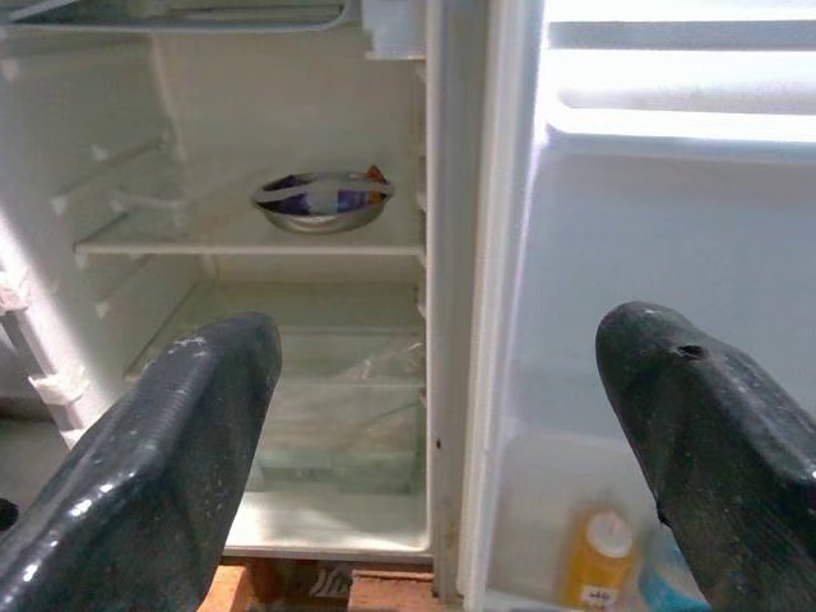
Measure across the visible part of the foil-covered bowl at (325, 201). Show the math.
Real size ≈ 14.5 cm
Opposite edges: (259, 209), (393, 194)
Apparent size = sqrt((393 - 259)^2 + (209 - 194)^2) = 135 px
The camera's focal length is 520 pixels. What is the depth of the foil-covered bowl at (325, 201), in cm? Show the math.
Depth = focal length * real size / apparent size = 520 * 14.5 / 135 = 55.9 cm
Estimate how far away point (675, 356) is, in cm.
7.7
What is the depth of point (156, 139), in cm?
67.8
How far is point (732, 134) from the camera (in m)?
0.223
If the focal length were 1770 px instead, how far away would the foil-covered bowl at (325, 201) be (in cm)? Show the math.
Depth = focal length * real size / apparent size = 1770 * 14.5 / 135 = 190.1 cm
